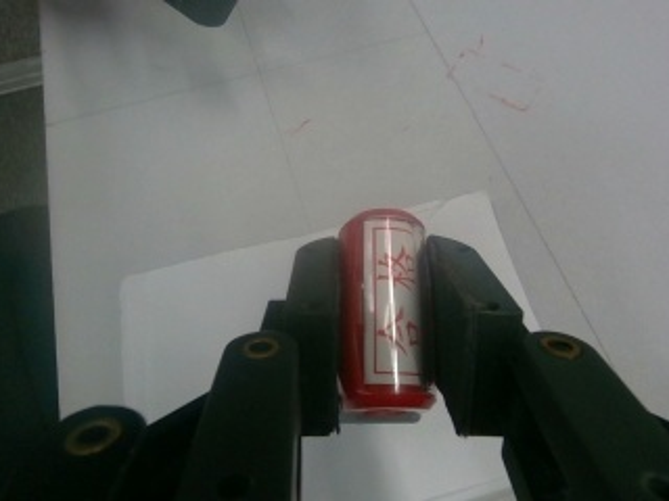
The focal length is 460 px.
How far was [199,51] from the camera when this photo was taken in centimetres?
23.7

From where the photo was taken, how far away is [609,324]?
17.1cm

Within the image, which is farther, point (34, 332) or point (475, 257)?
point (34, 332)

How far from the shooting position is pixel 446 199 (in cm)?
19.6

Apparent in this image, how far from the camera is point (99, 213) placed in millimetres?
199

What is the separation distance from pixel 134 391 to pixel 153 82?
15.1 centimetres

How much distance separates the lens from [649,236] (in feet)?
0.608

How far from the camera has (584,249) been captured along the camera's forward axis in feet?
0.604

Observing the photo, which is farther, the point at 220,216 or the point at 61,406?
the point at 220,216

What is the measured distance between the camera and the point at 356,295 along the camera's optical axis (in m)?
0.097

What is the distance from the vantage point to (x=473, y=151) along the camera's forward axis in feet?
0.677

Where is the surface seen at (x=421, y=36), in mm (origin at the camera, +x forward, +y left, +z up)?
(237, -46, 113)

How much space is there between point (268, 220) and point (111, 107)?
103mm

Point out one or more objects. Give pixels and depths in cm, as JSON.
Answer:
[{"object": "red stamp", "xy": [381, 314], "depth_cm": 9.4}]

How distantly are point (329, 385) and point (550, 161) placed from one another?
0.170 metres

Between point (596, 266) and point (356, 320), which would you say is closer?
point (356, 320)

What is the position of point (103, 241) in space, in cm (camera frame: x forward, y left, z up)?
(19.3, 9.8, 0.4)

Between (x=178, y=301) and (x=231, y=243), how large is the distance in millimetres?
32
